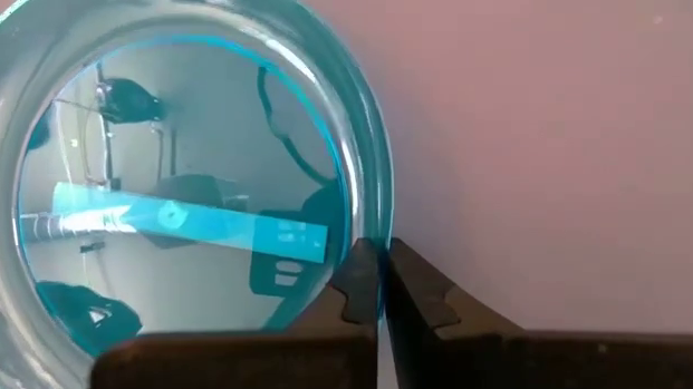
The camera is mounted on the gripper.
Query: Straight-line distance, point (117, 68) to point (103, 145) in centimeters?
Result: Straight line: 2.7cm.
Query: Between point (85, 276) and point (477, 334), how far is it in centimeters?
Result: About 13.3cm.
Query: How far back from the lens is point (85, 276) in centimeters?
Result: Looks like 12.7cm.
Query: Need the farther of point (681, 215) and point (117, 68) from the camera.
Result: The farther one is point (117, 68).
Query: Which lies at a shorter distance from the camera: point (103, 145) or point (477, 334)?
Result: The nearer one is point (477, 334).
Query: What's the distance from my viewpoint to point (214, 244) in centimeters?
Result: That's 12.1cm.
Query: What is the Euclidean distance between point (681, 215) and point (314, 137) in centimeters?
Result: About 10.8cm.
